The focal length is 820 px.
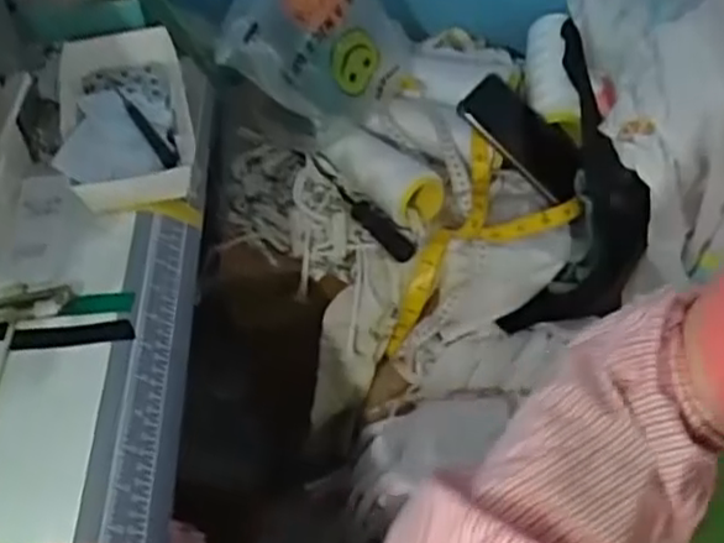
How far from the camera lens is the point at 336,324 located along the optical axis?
820 mm

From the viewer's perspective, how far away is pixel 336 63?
802 millimetres

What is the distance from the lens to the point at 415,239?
0.82 meters

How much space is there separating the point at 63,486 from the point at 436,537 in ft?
0.70

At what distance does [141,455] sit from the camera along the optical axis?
19.08 inches

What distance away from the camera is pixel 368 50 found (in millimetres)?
825

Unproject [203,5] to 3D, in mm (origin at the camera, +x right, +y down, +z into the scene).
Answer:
(-195, -326, 1006)

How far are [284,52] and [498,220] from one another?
26.5 cm

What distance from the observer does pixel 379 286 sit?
0.81 m

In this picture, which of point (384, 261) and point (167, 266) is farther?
point (384, 261)

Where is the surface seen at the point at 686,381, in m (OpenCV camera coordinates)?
(0.143, 0.048, 0.363)

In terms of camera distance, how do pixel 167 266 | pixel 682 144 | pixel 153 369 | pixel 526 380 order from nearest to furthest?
1. pixel 153 369
2. pixel 167 266
3. pixel 682 144
4. pixel 526 380

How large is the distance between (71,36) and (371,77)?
30.1 cm

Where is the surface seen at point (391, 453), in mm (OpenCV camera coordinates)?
(28, 178, 803)

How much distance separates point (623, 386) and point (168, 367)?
0.940ft

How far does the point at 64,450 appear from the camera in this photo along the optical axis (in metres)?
0.47

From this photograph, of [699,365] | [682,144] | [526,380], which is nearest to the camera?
[699,365]

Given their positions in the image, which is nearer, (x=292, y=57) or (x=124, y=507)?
(x=124, y=507)

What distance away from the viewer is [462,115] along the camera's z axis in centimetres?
86.3

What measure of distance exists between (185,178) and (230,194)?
0.28 metres

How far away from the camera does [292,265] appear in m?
0.83

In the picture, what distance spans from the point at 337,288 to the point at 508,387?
194 mm

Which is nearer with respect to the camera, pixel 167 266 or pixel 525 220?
pixel 167 266
